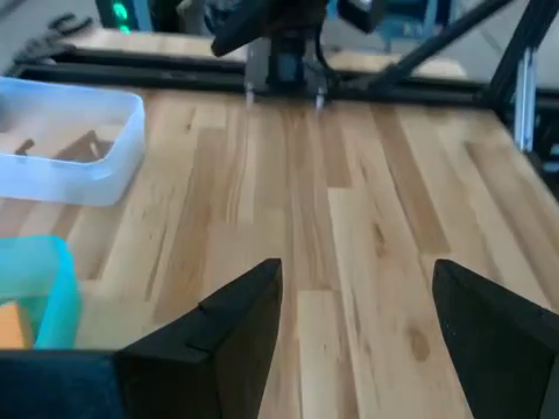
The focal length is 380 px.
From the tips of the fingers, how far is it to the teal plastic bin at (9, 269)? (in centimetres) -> approx. 33.2 centimetres
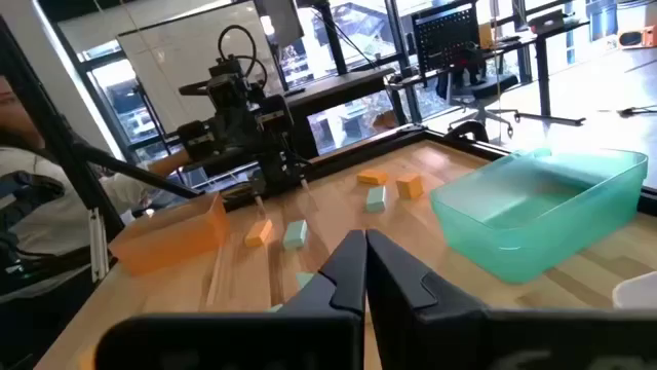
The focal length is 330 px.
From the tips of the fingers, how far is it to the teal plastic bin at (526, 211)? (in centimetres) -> approx. 38.0 centimetres
